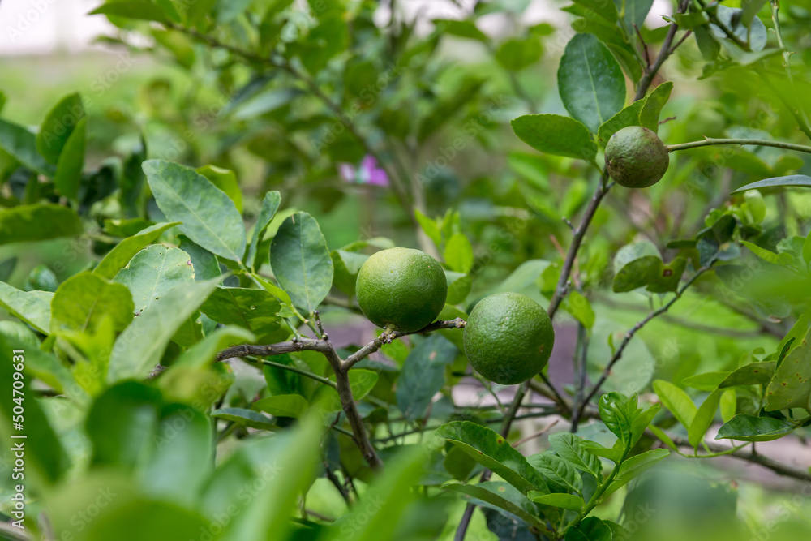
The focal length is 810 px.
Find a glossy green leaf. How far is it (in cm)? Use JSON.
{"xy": [155, 331], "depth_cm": 29.7}
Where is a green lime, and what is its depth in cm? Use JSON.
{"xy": [401, 289], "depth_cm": 38.0}
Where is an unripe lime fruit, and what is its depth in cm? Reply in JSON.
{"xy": [508, 338], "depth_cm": 38.3}
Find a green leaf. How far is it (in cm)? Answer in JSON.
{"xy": [494, 454], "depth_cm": 39.9}
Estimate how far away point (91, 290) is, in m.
0.32
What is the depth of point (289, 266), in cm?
43.2
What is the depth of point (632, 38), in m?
0.47
